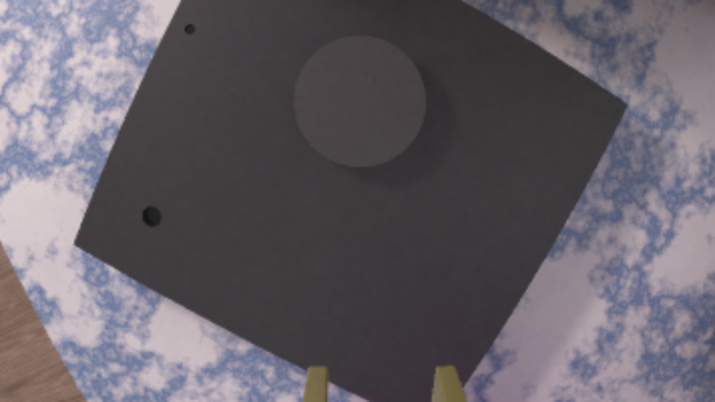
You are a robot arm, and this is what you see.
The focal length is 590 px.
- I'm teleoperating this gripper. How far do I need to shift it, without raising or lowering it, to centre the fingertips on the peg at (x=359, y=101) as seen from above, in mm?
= 65
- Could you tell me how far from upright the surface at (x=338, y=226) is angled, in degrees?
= 90
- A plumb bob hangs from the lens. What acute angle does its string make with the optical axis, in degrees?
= 9
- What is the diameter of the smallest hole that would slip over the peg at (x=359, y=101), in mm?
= 54
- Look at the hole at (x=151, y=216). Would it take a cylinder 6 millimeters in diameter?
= yes
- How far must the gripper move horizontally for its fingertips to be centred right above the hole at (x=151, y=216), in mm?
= 100
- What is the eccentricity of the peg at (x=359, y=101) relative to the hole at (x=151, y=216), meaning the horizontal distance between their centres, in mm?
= 107
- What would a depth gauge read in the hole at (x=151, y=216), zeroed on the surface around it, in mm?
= 8
